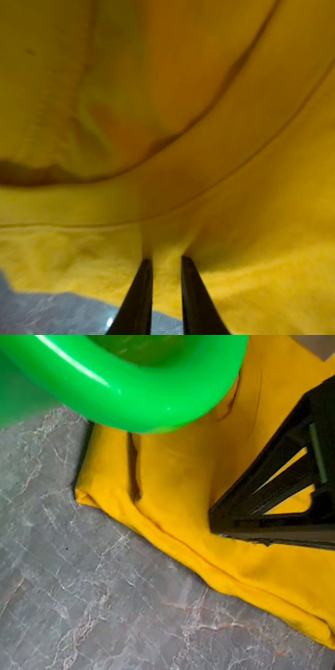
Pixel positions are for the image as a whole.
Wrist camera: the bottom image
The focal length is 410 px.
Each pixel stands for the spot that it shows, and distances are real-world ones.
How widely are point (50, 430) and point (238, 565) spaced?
134mm

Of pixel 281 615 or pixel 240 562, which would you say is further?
pixel 281 615

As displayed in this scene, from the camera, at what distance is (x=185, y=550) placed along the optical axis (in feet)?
0.79

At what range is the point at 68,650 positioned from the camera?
0.18 meters

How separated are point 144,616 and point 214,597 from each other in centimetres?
5.9

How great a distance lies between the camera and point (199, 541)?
24.8 cm

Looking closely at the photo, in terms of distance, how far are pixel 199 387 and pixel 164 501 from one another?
107mm

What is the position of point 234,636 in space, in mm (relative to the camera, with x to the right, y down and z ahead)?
(37, 76, 264)

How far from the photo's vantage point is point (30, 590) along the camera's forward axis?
6.71 inches

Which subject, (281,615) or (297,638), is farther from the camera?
(297,638)

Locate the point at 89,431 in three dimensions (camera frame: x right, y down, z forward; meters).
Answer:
(-0.043, -0.036, 0.226)

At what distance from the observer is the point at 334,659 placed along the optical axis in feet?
1.10

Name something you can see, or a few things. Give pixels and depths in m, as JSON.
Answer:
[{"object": "mustard yellow t-shirt", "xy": [171, 483], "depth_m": 0.244}, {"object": "bright green basket", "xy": [77, 371], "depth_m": 0.094}]

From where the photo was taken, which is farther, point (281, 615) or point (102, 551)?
point (281, 615)

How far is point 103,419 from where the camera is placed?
0.345ft

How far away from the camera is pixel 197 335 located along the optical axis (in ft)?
0.50

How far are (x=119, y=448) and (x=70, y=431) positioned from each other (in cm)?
2.7

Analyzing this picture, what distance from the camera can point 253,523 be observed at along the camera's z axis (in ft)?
0.79
